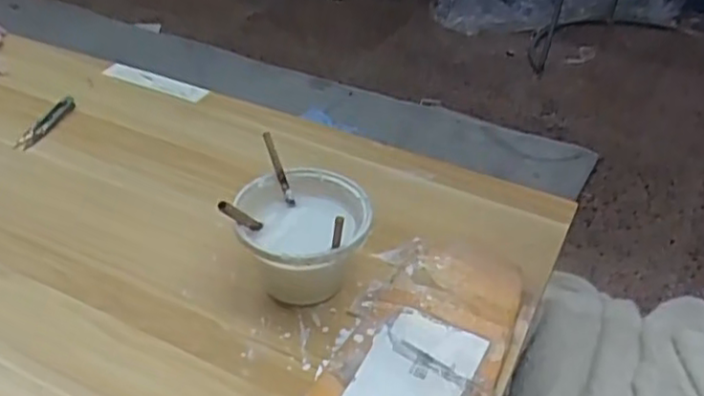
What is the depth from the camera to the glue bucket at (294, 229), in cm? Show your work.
Opposite edges: (234, 227), (371, 227)
Real size parallel to the image plane: about 11.7 cm
Size in the image = 371 - 234 = 137 px
Focal length: about 690 px
Distance = focal length * real size / size in the image = 690 * 11.7 / 137 = 58.9 cm
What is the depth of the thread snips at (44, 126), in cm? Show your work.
Opposite edges: (15, 148), (73, 98)
Real size parallel to the image plane: about 8.8 cm
Size in the image = sqrt((73 - 15)^2 + (148 - 98)^2) = 77 px
Distance = focal length * real size / size in the image = 690 * 8.8 / 77 = 78.9 cm
